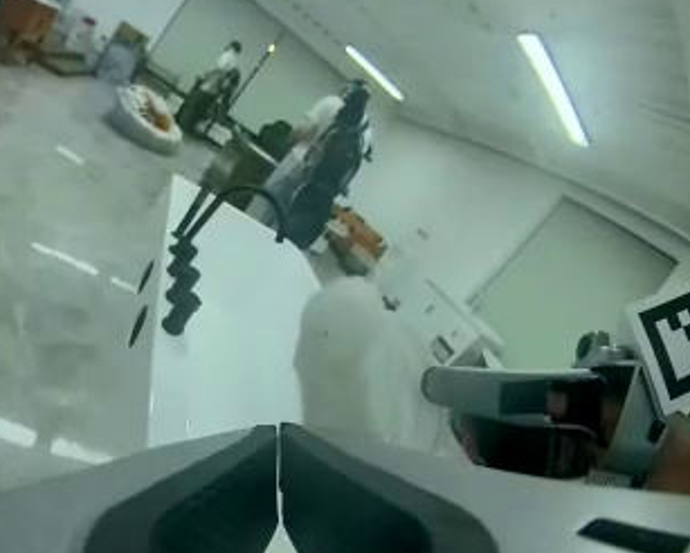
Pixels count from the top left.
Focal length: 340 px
Q: 200 centimeters: is pixel 502,111 farther than that from the camera? (yes/no)
A: yes
Q: What's farther from the viewpoint: pixel 50,275 or pixel 509,189? Use a full sentence.
A: Between pixel 509,189 and pixel 50,275, the one that lies farther from the camera is pixel 509,189.
Q: What's the straight distance from pixel 50,275 over to pixel 502,111? Round it. Tell me briefly.
A: The distance separating pixel 50,275 and pixel 502,111 is roughly 459 centimeters.
Q: Which sits in front relative to the camera, pixel 246,169 or pixel 536,416? Use a full sentence.
A: Measured from the camera, the closer of pixel 246,169 and pixel 536,416 is pixel 536,416.
Q: I'm checking: pixel 149,437 further than 28 centimeters from the camera? (yes/no)
A: yes
Q: Tell me the distance from the camera to pixel 82,421. Round it. Use a full sentence.
A: From the viewpoint of this photo, pixel 82,421 is 77 centimeters away.
